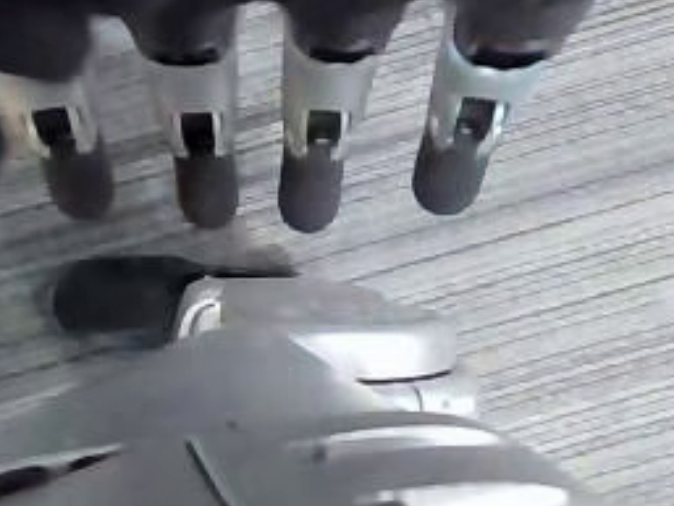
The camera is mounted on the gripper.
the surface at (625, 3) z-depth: 24 inches.
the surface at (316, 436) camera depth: 6 inches.
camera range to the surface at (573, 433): 24 inches.
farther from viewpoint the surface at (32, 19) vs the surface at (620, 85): The surface at (620, 85).
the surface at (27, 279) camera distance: 21 inches.
